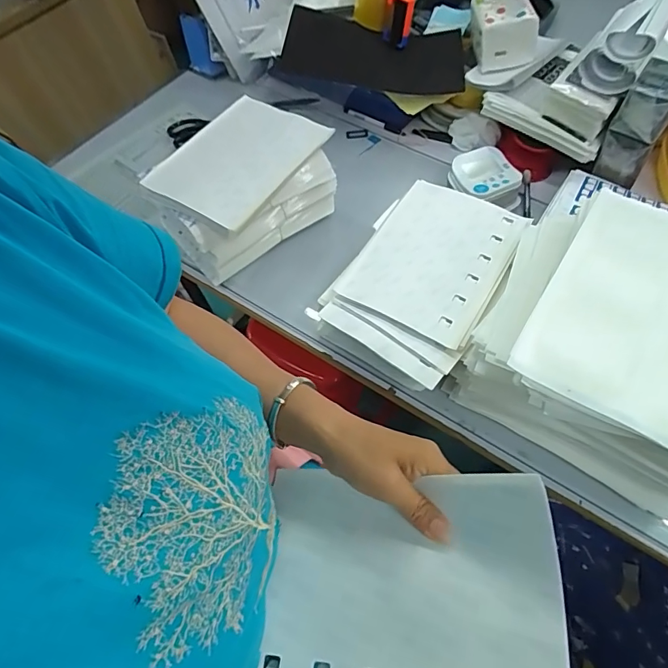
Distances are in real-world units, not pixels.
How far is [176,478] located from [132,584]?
0.052 m

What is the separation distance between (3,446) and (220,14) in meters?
0.908

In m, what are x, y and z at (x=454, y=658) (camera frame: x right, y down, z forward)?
(0.078, 0.210, 0.276)

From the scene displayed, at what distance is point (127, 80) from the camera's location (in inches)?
53.30

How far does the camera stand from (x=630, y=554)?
25.83 inches

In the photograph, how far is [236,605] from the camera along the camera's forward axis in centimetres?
26.4

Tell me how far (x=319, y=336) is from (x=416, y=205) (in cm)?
22.6

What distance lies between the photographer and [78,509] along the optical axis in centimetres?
20.8

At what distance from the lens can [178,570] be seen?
22.9 cm

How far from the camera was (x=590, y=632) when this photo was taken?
81.2 cm

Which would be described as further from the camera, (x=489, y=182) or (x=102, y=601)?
(x=489, y=182)

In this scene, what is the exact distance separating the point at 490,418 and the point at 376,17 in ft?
2.364

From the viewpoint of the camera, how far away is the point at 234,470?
10.71 inches

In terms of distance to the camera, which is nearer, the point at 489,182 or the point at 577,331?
the point at 577,331

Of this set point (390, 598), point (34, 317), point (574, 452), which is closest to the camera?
point (34, 317)

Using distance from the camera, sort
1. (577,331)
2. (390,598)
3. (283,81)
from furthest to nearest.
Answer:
(283,81), (577,331), (390,598)

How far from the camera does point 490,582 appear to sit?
28.4cm

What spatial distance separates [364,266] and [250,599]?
1.315 ft

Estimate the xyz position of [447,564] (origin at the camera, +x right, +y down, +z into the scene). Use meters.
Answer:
(0.080, 0.161, 0.302)

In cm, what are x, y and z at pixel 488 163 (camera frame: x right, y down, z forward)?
(25.0, -26.9, 72.4)

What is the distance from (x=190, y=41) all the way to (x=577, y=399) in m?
0.940

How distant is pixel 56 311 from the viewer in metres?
0.231

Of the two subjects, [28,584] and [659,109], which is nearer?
[28,584]
